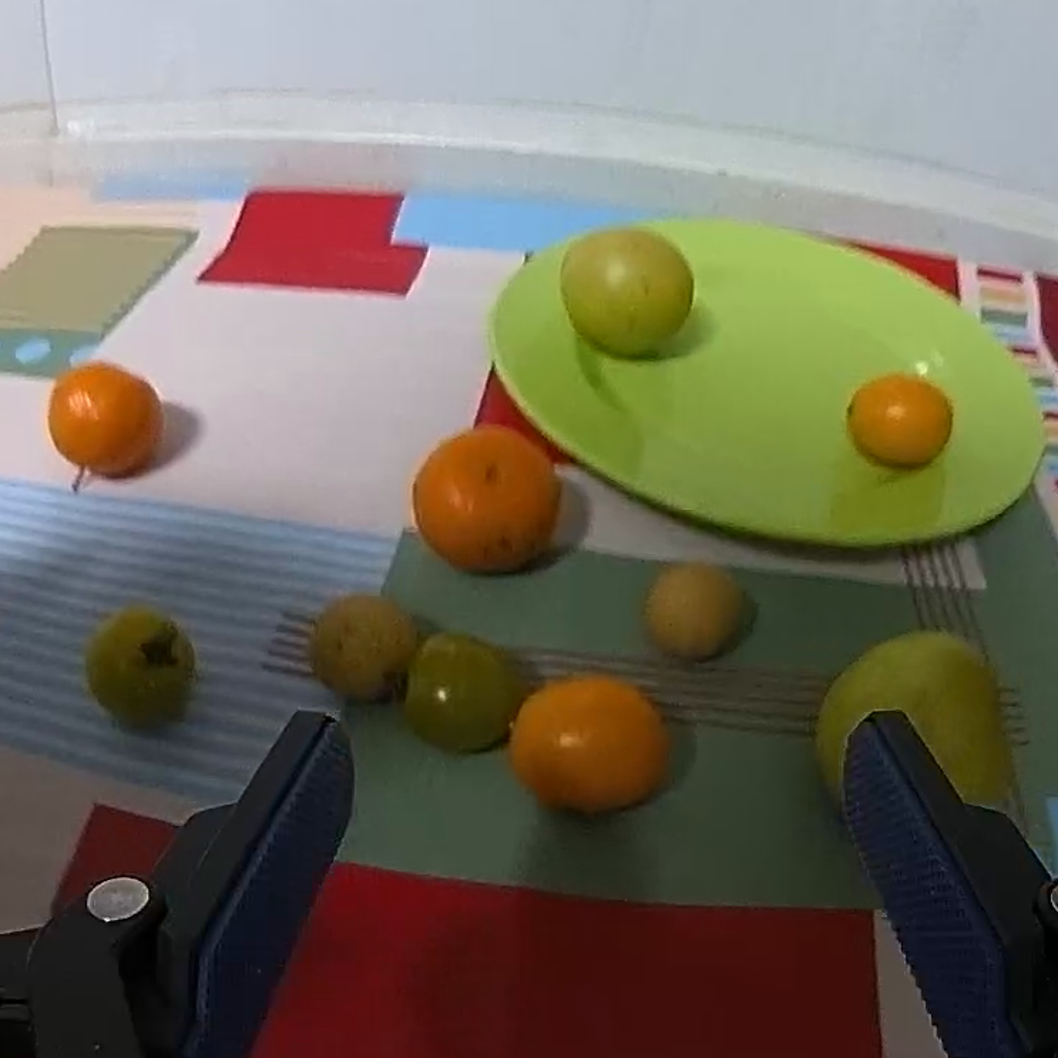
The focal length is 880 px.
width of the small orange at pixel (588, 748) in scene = 3.5 centimetres.
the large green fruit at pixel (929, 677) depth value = 18.1 centimetres.
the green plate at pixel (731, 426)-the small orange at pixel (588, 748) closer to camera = The small orange.
